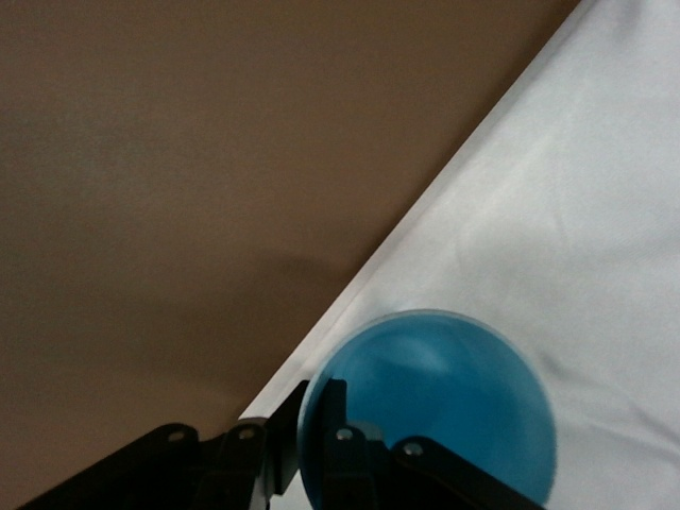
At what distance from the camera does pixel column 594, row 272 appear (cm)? 21 cm
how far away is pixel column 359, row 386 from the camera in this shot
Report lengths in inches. 7 in
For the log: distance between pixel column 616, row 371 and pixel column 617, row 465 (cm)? 5 cm
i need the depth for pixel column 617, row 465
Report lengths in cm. 22 cm
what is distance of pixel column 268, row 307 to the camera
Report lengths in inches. 8 in
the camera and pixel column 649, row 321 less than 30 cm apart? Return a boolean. true
